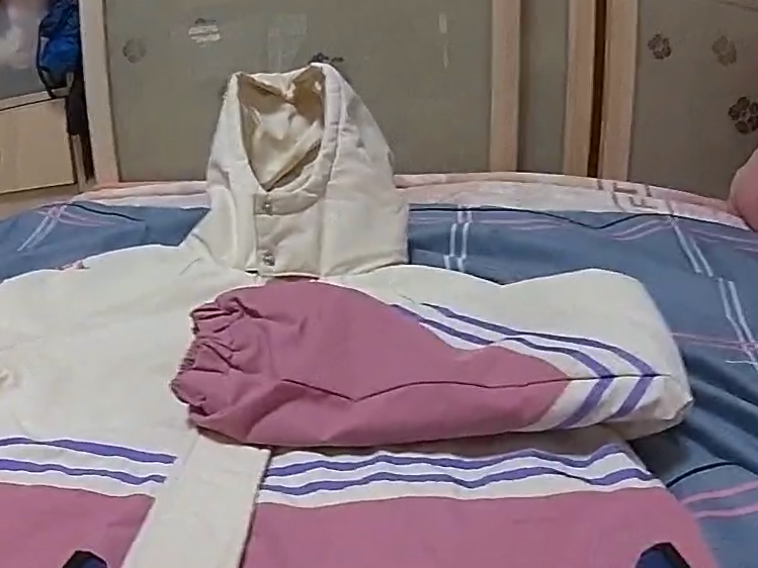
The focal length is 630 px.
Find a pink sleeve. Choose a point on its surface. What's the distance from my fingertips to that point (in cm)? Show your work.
Where the fingertips would meet: pixel (383, 548), depth ≈ 12.9 cm
Pink sleeve: pixel (282, 362), depth ≈ 37.7 cm
Forward = object depth - fingertip depth = 37.7 - 12.9 = 24.8 cm
Right of the fingertips ≈ -5.9 cm
Down from the fingertips ≈ -4.5 cm
Straight-line distance = √(forward² + right² + down²) = √(24.8² + (-5.9)² + (-4.5)²) = 25.9 cm
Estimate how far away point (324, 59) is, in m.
1.031
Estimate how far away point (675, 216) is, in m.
0.854
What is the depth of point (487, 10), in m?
0.973
